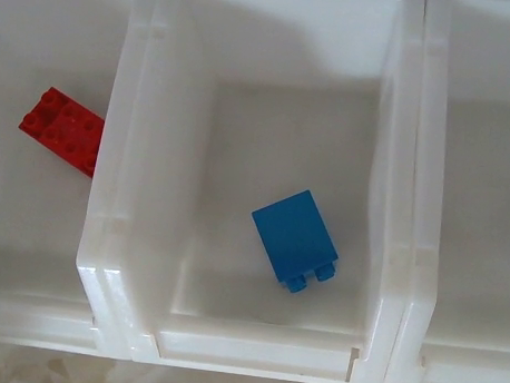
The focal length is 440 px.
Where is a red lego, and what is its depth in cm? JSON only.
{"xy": [61, 124], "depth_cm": 25.0}
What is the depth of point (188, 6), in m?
0.205
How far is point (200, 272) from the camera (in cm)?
24.8
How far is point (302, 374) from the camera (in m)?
0.205
